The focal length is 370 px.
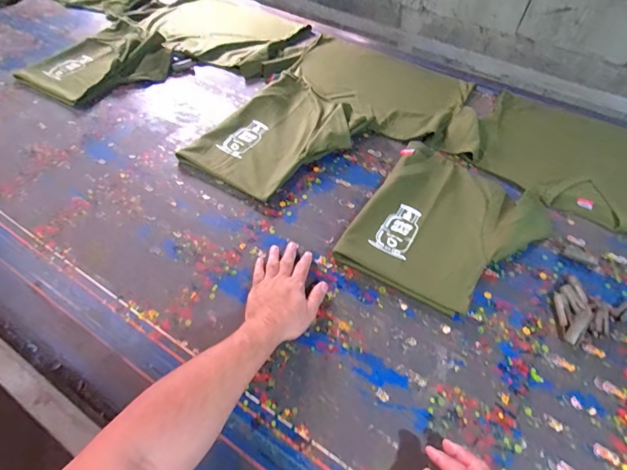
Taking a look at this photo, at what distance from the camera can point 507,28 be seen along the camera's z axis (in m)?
1.407

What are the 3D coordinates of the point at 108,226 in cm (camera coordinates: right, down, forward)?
(-40.1, -1.6, 73.7)

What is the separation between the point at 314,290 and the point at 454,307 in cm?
24.0

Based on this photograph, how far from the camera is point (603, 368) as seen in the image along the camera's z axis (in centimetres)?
57.6

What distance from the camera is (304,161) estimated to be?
831mm

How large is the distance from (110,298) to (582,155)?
3.464ft

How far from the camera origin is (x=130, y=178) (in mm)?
812

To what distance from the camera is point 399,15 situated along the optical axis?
1581 millimetres

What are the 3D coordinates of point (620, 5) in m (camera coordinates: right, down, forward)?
(0.998, -0.748, 1.185)

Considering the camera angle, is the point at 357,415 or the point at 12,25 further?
the point at 12,25

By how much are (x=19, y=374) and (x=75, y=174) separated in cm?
44.0

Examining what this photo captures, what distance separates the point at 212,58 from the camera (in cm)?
110.0

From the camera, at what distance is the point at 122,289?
0.654m

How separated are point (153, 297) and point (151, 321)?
46mm

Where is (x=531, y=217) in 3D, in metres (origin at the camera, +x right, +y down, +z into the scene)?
(0.417, -0.034, 0.697)

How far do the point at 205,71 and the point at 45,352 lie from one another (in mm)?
803

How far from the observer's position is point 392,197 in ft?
2.508

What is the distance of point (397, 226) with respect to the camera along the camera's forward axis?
0.732 metres

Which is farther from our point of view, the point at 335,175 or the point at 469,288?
the point at 335,175

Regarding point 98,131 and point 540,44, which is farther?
point 540,44

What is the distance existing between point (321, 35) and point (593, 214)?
916 mm

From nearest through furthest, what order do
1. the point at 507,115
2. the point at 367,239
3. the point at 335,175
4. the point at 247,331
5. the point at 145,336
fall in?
the point at 247,331
the point at 145,336
the point at 367,239
the point at 335,175
the point at 507,115

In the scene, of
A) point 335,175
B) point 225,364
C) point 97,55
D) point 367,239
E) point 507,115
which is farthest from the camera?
point 97,55
